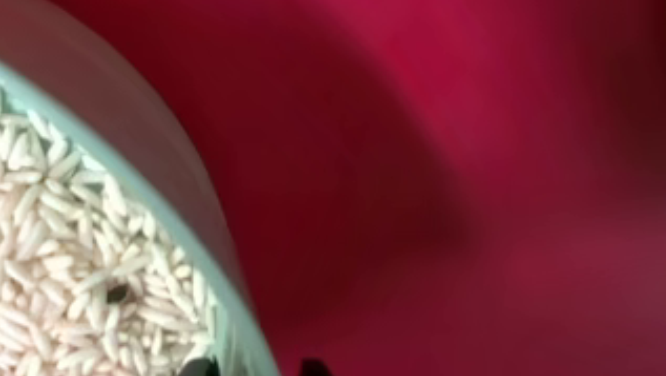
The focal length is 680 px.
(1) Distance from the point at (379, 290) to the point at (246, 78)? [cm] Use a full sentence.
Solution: The segment joining the point at (246, 78) and the point at (379, 290) has a length of 5cm.
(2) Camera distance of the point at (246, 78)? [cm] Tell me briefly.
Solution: From the lens, the point at (246, 78) is about 10cm away.
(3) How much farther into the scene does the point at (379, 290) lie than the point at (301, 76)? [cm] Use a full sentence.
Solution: The point at (379, 290) is farther from the camera than the point at (301, 76) by 2cm.
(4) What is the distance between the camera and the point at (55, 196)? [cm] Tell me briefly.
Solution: From the lens, the point at (55, 196) is about 10cm away.
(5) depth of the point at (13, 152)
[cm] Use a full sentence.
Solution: The estimated depth of the point at (13, 152) from the camera is 9cm.
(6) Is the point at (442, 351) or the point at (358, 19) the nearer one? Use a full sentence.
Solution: In this photo, of the point at (442, 351) and the point at (358, 19), the one closer to the camera is the point at (358, 19).
